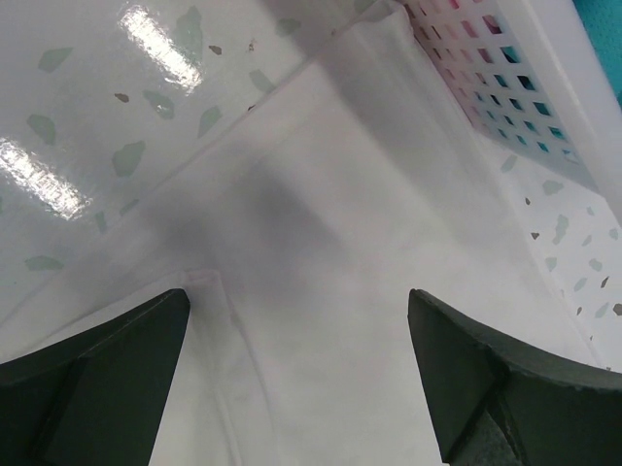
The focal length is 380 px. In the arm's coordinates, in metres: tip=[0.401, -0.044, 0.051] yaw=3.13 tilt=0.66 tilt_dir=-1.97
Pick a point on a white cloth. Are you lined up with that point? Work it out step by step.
White cloth: pixel (351, 194)
Where the gripper would land if lowered straight down: (276, 267)
Gap right in the picture ≈ 0.038 m
Gap up in the picture ≈ 0.034 m
Picture right, in the arm's axes = (cos(yaw), sin(yaw)) = (cos(3.13), sin(3.13)) = (-1.000, 0.012)
Picture up, in the arm's axes = (-sin(yaw), cos(yaw)) = (-0.012, -1.000)
Move = gap right × picture right + gap up × picture up = 0.038 × (-1.000, 0.012) + 0.034 × (-0.012, -1.000) = (-0.038, -0.034) m
Goal = tip + move = (0.401, -0.044) + (-0.038, -0.034) = (0.363, -0.078) m
Distance to move = √((-0.038)² + (-0.034)²) = 0.051 m
Lined up (within 0.02 m)? 0.051 ≥ 0.02, so no
